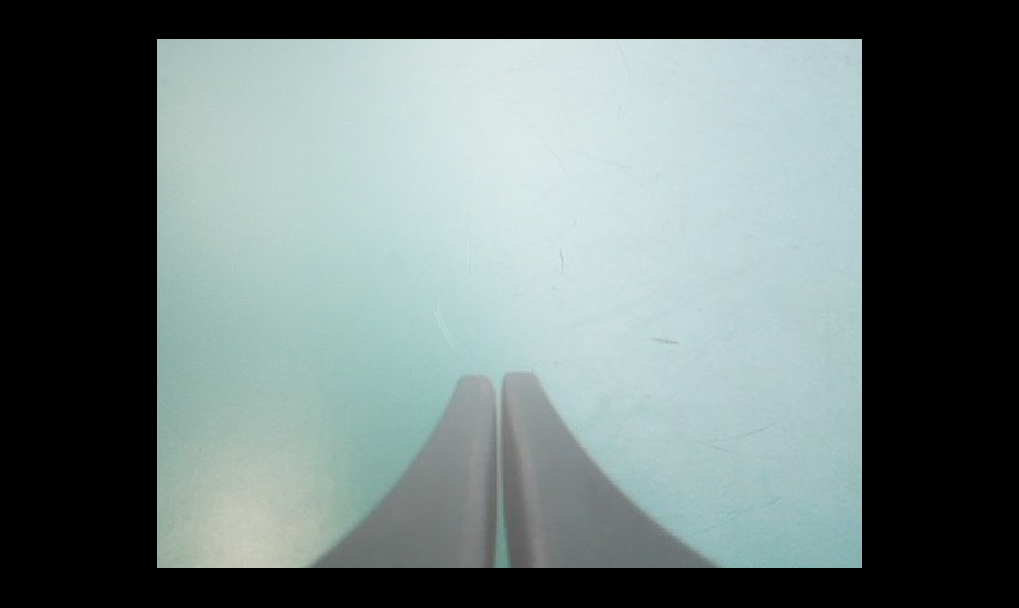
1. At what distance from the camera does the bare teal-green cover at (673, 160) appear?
Approx. 10.3 inches
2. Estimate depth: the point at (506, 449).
Approx. 3.9 inches
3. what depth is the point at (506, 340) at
Approx. 9.8 inches
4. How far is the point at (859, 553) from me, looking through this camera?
Approx. 8.9 inches
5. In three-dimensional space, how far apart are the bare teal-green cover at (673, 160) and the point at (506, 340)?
Approx. 3.8 inches
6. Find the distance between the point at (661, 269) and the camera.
Approx. 9.9 inches
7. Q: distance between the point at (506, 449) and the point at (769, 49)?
Approx. 9.3 inches
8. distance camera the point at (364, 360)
Approx. 9.8 inches
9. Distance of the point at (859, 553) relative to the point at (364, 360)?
Approx. 7.0 inches
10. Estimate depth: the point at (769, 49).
Approx. 10.7 inches
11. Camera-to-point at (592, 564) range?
Approx. 2.6 inches
